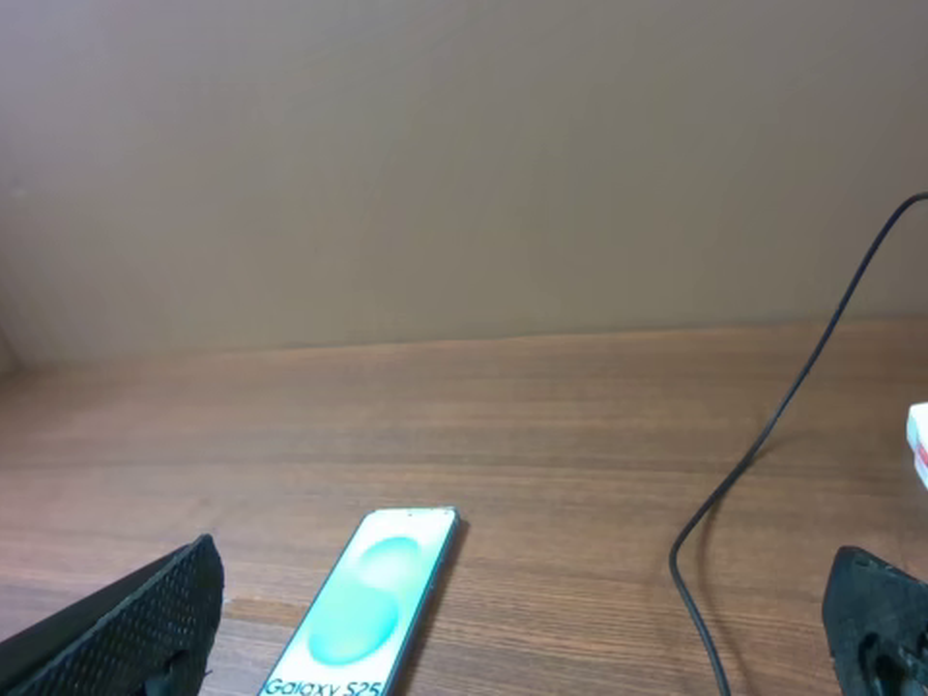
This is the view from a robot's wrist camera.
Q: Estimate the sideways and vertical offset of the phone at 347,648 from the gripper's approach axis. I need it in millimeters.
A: 92 mm left, 204 mm down.
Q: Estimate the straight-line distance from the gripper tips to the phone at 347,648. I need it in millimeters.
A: 272 mm.
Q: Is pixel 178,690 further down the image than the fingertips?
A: Yes.
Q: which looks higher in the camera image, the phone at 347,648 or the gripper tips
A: The gripper tips.
